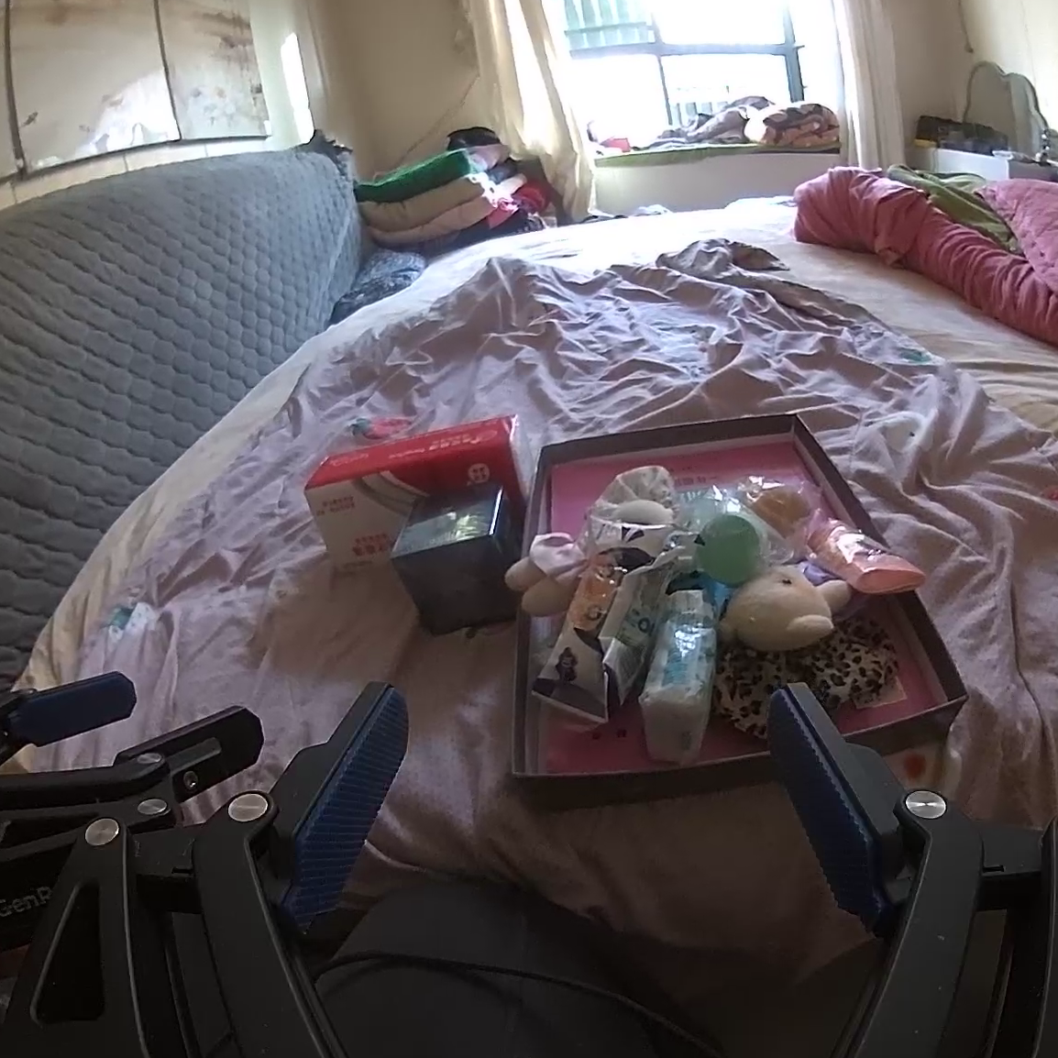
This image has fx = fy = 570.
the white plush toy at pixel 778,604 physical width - 5 cm
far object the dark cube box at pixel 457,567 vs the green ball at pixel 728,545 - the dark cube box
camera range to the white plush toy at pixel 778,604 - 26 cm
